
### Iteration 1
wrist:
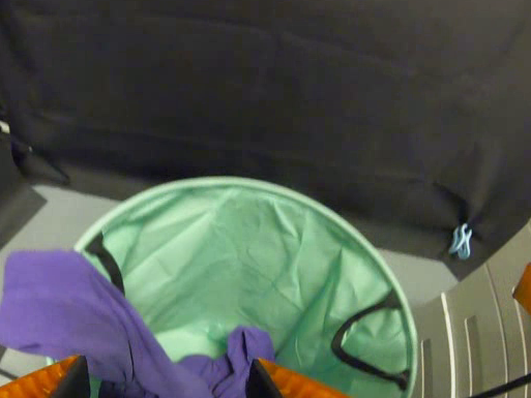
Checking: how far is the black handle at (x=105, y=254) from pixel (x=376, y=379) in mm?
315
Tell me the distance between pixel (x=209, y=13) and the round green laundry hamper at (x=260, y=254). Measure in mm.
468
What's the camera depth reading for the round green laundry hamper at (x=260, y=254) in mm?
419

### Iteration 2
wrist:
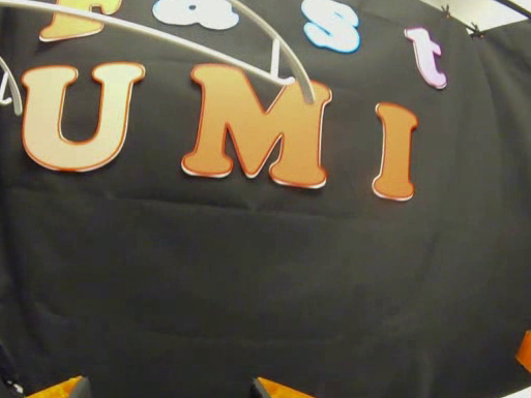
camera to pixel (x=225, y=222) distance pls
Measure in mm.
737
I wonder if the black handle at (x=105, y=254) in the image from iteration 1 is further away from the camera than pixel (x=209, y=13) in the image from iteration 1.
no
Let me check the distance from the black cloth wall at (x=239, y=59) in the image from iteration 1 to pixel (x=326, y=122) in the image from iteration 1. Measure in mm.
230
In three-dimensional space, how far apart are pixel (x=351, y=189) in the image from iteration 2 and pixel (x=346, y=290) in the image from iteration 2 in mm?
273
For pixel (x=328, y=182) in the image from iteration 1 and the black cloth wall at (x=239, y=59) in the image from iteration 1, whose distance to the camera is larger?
pixel (x=328, y=182) in the image from iteration 1
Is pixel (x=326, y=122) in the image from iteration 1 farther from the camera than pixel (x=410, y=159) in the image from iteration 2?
no
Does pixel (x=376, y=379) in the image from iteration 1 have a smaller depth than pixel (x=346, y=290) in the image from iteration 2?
yes
